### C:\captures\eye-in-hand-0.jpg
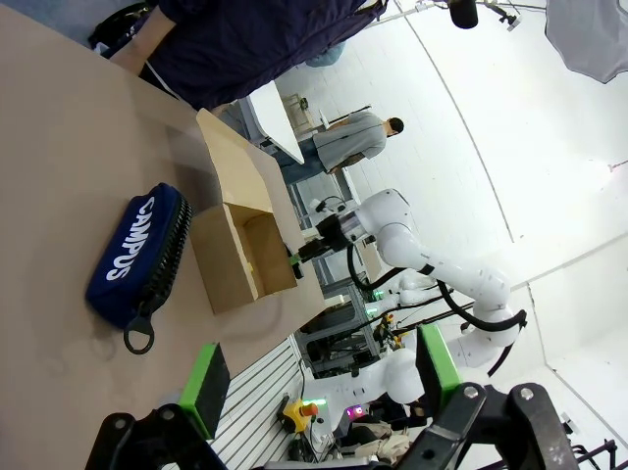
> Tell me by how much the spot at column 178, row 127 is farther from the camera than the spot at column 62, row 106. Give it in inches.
12.4 inches
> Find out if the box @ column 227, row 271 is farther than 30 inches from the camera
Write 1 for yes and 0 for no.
0
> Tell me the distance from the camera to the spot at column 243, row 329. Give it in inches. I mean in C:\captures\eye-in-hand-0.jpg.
26.6 inches
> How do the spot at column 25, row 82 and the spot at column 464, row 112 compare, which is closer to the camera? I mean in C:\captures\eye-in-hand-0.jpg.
the spot at column 25, row 82
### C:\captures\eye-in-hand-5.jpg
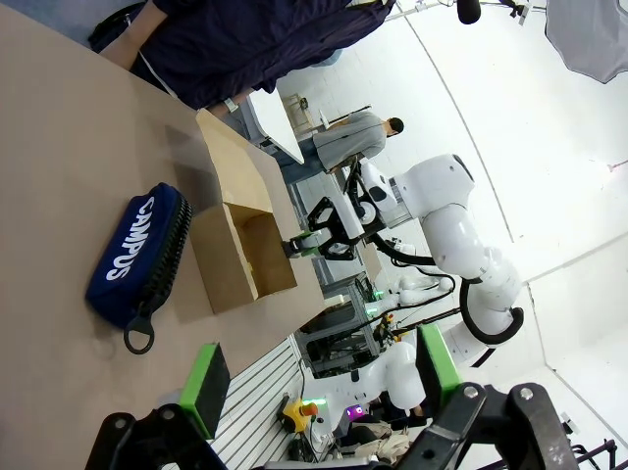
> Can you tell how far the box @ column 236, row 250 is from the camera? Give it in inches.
23.3 inches
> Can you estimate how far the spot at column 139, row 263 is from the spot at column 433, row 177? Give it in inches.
18.9 inches
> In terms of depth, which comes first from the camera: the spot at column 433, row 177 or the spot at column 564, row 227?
the spot at column 433, row 177
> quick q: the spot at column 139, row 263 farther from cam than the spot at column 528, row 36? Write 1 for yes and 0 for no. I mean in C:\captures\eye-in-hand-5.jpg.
0
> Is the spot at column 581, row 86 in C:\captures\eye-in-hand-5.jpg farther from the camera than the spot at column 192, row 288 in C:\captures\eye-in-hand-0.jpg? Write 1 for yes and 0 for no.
1
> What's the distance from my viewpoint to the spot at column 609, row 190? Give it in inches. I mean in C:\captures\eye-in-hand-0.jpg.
127.4 inches
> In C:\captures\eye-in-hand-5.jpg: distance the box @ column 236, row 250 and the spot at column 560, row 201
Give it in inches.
166.6 inches
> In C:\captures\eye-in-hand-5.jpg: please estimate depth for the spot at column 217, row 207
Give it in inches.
23.6 inches
